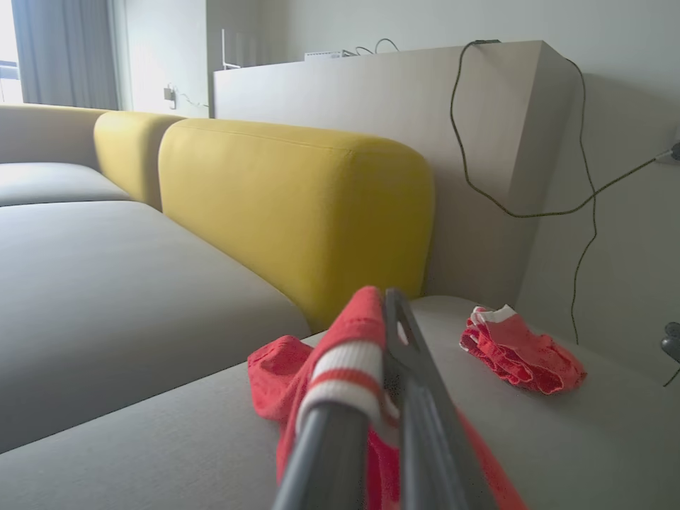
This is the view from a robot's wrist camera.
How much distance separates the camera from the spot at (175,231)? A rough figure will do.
43 inches or so.

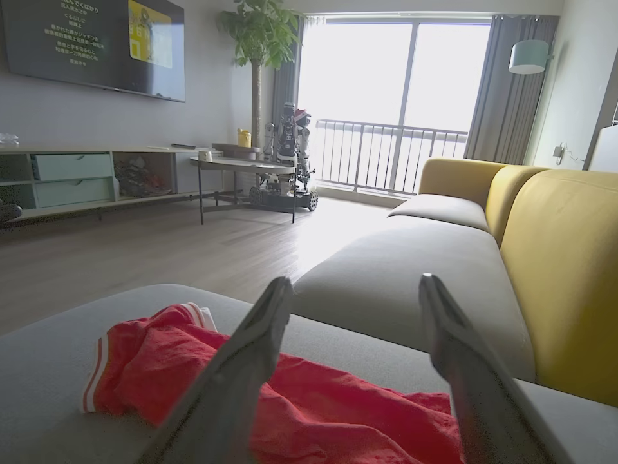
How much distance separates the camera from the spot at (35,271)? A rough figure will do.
62 inches or so.

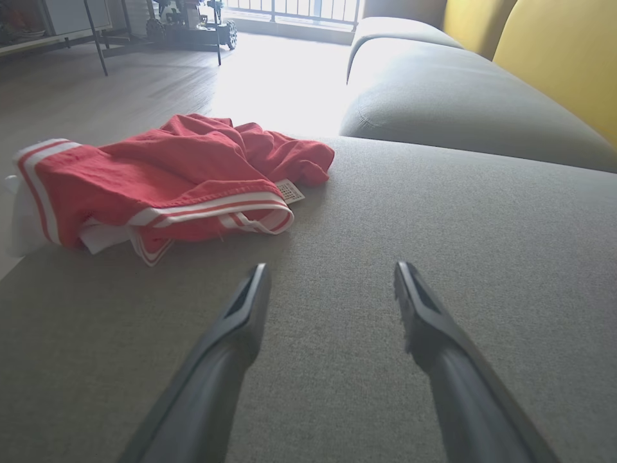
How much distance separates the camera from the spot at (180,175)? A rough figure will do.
10 inches or so.

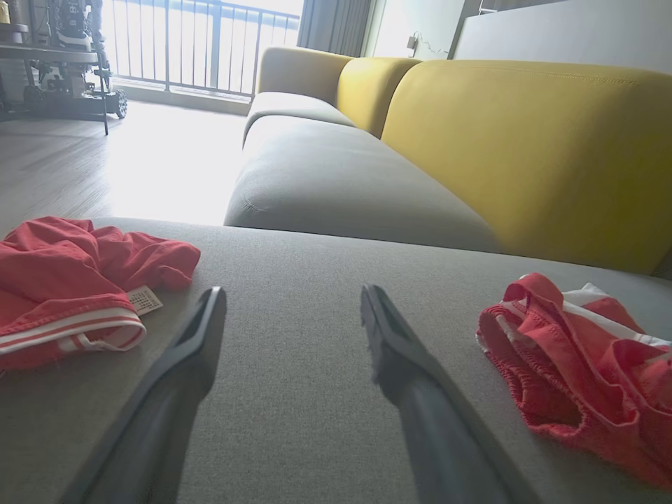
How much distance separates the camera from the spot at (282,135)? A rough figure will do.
44 inches or so.

